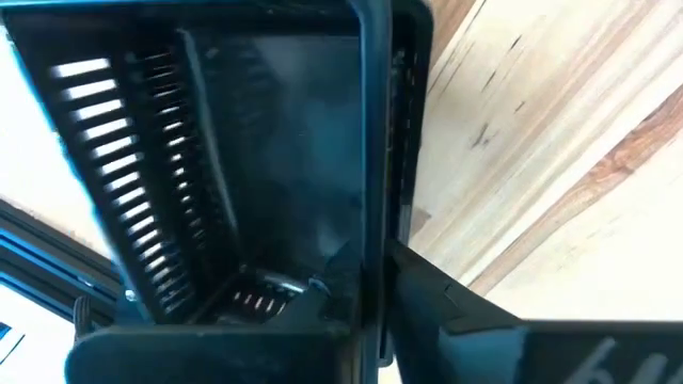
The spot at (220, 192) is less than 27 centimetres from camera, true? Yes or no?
Yes
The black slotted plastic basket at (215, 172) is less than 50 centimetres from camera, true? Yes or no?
Yes
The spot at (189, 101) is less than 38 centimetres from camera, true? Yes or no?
Yes
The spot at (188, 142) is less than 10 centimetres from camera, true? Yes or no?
No
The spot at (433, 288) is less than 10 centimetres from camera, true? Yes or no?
Yes
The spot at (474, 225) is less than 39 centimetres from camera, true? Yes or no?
Yes
